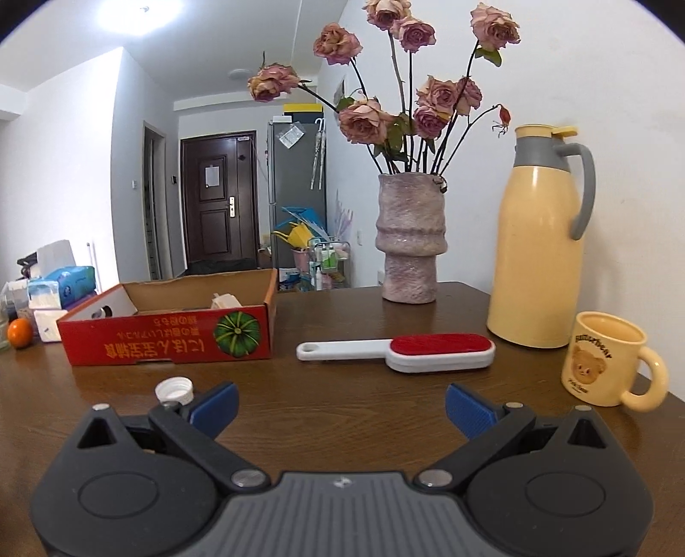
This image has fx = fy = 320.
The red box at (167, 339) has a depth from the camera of 351mm.
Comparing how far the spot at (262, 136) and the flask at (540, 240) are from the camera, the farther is the spot at (262, 136).
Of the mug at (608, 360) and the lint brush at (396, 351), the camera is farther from the lint brush.
